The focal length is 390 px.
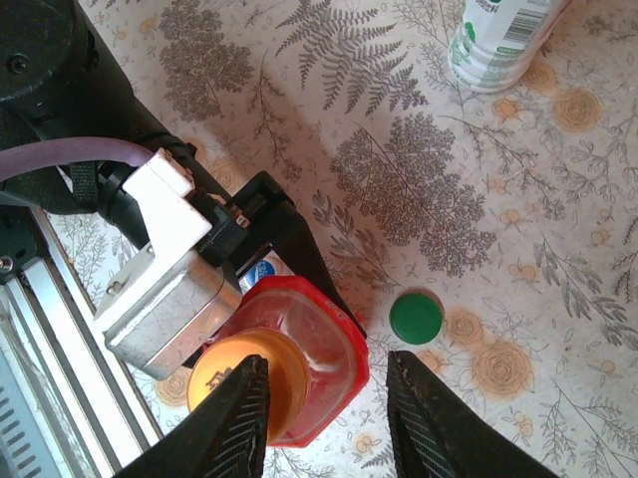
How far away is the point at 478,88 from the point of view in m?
0.32

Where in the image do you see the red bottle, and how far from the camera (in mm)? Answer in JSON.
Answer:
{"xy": [334, 340], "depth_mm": 144}

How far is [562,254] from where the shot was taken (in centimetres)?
30.4

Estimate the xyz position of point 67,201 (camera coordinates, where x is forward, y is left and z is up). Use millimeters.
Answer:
(160, 106, 17)

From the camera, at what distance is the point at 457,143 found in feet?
1.07

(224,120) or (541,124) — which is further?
(224,120)

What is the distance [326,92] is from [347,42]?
5.1 cm

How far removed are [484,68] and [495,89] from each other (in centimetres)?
3.1

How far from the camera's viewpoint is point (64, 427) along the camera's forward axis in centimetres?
33.0

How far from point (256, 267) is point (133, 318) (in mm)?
80

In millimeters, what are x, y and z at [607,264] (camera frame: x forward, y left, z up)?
(299, -224, -17)

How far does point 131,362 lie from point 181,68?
32.6 centimetres

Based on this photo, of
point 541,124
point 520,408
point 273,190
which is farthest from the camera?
point 541,124

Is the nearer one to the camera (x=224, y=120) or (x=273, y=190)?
(x=273, y=190)

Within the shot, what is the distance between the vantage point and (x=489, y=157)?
12.64 inches

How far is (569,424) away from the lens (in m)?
0.29

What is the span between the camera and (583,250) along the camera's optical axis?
0.30 meters

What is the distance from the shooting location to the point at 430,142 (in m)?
0.33
